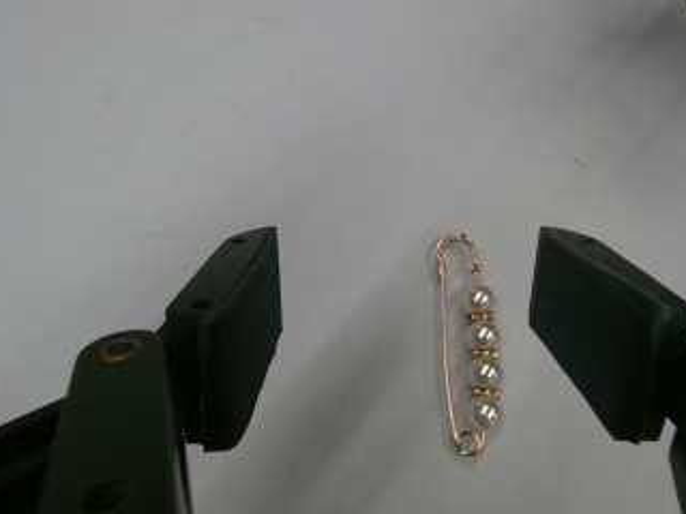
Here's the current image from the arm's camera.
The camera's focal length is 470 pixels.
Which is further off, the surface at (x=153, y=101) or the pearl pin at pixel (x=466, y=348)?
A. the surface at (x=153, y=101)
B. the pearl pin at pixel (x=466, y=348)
A
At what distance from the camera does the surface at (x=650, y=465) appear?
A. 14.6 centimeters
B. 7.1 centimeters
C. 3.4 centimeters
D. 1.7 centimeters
A
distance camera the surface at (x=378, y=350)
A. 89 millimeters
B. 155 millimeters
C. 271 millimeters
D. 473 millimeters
B
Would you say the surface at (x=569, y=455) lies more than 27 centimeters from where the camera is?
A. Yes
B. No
B
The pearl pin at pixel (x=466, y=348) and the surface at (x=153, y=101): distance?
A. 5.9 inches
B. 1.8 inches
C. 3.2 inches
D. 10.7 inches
A
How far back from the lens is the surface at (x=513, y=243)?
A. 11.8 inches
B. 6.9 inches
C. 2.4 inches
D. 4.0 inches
B
